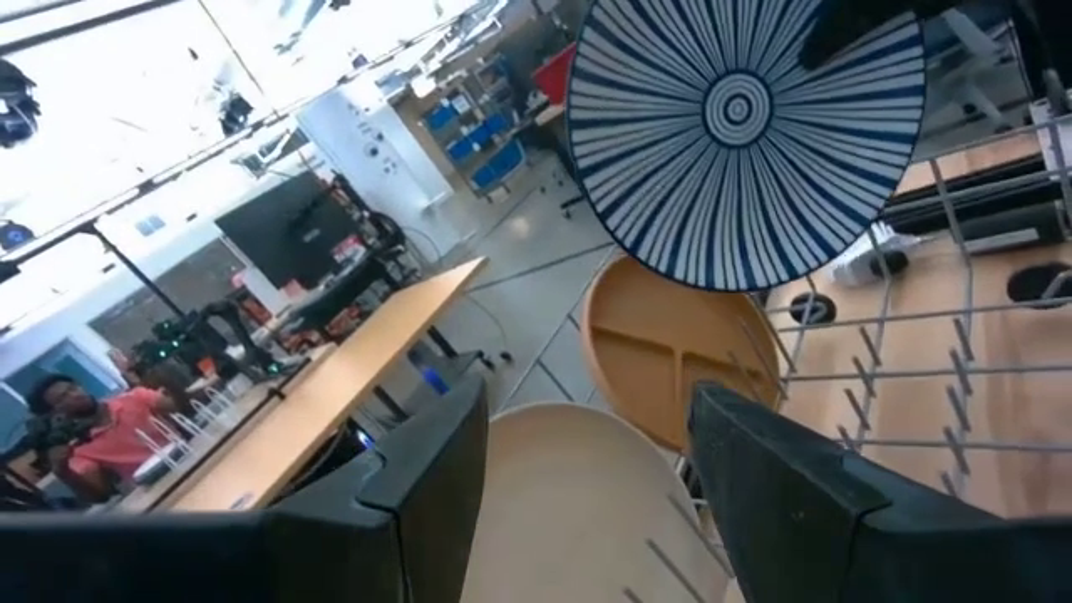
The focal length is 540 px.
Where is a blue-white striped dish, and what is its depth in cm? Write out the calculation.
Location: (742, 151)
Endpoints: (572, 145), (913, 145)
Size in pixels = 913 - 572 = 341 px
Physical size ≈ 19.9 cm
Distance = focal length * physical size / size in pixels = 540 * 19.9 / 341 = 31.5 cm
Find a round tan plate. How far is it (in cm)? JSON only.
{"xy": [664, 335], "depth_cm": 45.9}
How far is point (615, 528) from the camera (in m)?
0.368
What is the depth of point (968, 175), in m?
0.600
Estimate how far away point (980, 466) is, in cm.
37.1
